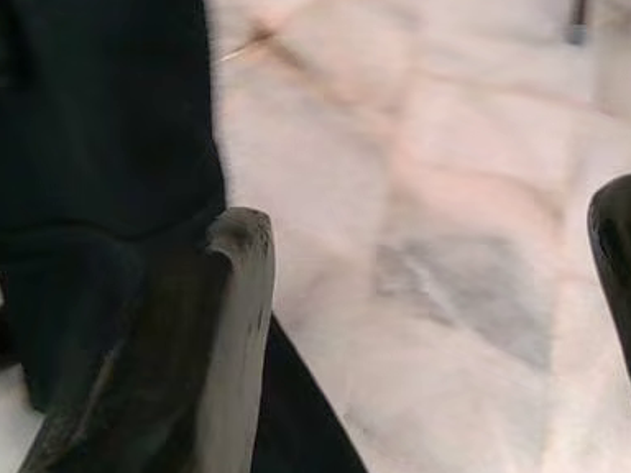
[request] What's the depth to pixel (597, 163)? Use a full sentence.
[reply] Pixel (597, 163) sits 919 mm from the camera.
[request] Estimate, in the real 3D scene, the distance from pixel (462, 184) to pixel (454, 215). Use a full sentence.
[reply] The distance separating pixel (462, 184) and pixel (454, 215) is roughly 47 mm.
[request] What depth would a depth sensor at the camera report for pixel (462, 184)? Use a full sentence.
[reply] In camera coordinates, pixel (462, 184) has a depth of 885 mm.
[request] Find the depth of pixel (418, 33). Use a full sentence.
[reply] The depth of pixel (418, 33) is 950 mm.
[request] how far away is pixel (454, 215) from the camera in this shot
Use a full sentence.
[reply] From the lens, pixel (454, 215) is about 871 mm away.
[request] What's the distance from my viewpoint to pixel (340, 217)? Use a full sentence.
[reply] The z-distance from the camera to pixel (340, 217) is 854 mm.
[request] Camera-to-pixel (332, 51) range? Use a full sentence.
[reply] The camera sees pixel (332, 51) at a depth of 923 mm.
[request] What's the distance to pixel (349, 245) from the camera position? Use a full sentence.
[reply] In camera coordinates, pixel (349, 245) has a depth of 844 mm.
